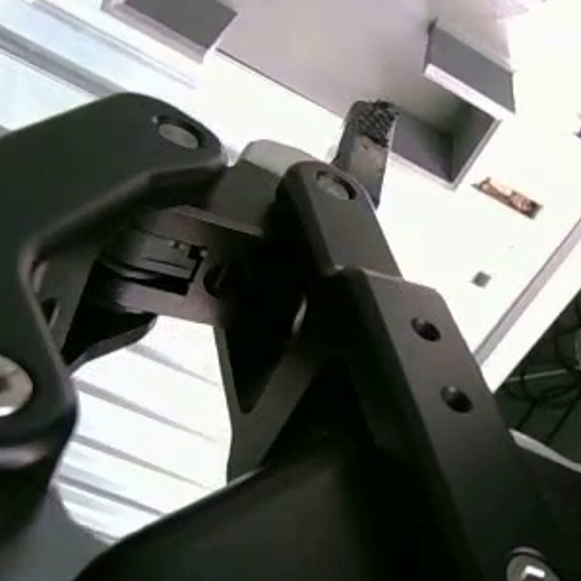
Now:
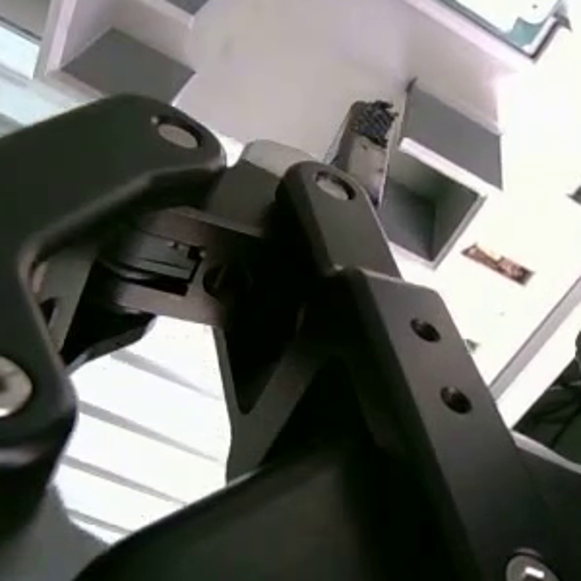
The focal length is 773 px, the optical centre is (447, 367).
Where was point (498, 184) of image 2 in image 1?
[512, 112]
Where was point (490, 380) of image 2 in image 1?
[502, 313]
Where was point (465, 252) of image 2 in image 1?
[479, 187]
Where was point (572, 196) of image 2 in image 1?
[578, 134]
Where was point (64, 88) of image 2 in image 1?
[127, 18]
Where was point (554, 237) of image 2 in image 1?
[561, 173]
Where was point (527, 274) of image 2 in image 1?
[536, 208]
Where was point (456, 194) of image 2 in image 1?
[472, 125]
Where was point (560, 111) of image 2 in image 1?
[567, 50]
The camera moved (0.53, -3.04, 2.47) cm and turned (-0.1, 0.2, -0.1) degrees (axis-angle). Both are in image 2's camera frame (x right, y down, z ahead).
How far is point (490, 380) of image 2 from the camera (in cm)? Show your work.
Same point in image 1: (502, 313)
Lens distortion: small
With the camera's turn undone = (502, 313) rotated by (0.1, -0.2, 0.1) degrees = (499, 312)
Disparity in y = 312 − 380 = -68 px
Pixels from centre = 312 − 367 = -55 px
Depth = (focal length × move down − pixels from centre × move ahead) / disparity = (773 × (-3.04) − (-55) × 2.47) / (-68) = (-2349.92 − (-135.85)) / (-68) = -2214.07 / (-68) = 32.6 cm
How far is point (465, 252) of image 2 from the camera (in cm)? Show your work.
Same point in image 1: (479, 187)
Lens distortion: small
With the camera's turn undone = (479, 187) rotated by (0.1, -0.2, 0.1) degrees = (477, 186)
Disparity in y = 186 − 252 = -66 px
Pixels from centre = 186 − 367 = -181 px
Depth = (focal length × move down − pixels from centre × move ahead) / disparity = (773 × (-3.04) − (-181) × 2.47) / (-66) = (-2349.92 − (-447.07)) / (-66) = -1902.85 / (-66) = 28.8 cm
